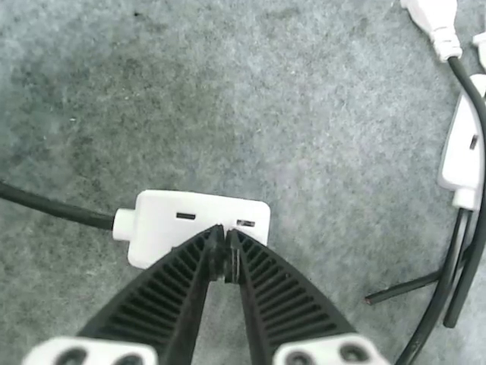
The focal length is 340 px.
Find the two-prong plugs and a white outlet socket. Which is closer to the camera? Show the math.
Two-prong plugs: pixel (431, 17), depth ≈ 15.8 cm
White outlet socket: pixel (164, 224), depth ≈ 13.4 cm
Depths: 13.4 < 15.8
Answer: white outlet socket
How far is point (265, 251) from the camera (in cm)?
11.1
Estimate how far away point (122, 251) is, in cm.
13.8
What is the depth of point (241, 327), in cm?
14.3
